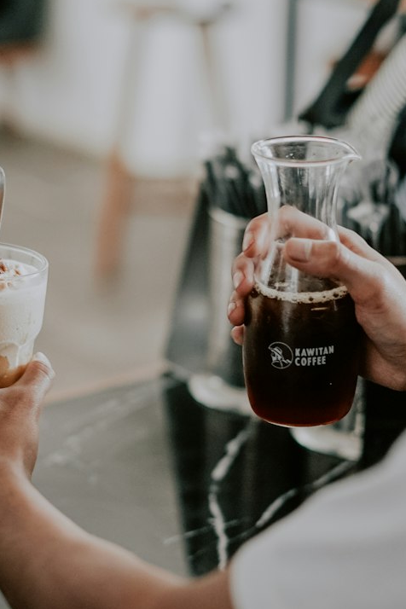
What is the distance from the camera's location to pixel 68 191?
16.4 feet

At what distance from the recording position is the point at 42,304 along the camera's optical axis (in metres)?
1.02

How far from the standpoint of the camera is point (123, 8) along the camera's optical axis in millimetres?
4148

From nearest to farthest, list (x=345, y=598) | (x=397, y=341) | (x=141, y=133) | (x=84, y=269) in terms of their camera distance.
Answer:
(x=345, y=598), (x=397, y=341), (x=84, y=269), (x=141, y=133)

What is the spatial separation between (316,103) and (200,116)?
11.7ft

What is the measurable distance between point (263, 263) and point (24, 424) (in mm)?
273

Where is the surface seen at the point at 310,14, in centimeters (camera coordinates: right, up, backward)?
(37, 100, -459)

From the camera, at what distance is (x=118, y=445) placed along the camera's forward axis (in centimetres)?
136

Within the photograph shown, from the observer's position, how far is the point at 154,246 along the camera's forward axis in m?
4.42

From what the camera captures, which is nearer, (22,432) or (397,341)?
(22,432)

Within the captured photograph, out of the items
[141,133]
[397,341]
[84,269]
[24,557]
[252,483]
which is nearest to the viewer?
[24,557]

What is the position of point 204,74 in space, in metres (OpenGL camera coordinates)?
(0.00, 0.84, -4.85)

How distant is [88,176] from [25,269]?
166 inches

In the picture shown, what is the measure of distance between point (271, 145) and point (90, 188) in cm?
401

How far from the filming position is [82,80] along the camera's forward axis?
550cm

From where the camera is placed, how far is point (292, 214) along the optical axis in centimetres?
101

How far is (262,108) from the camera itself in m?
4.80

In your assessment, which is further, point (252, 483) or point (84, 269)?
point (84, 269)

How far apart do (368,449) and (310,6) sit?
11.3 ft

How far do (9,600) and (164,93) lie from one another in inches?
172

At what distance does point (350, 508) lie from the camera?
2.01ft

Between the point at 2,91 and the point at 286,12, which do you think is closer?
the point at 286,12

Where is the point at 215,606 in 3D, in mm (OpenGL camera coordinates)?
(6, -151, -674)
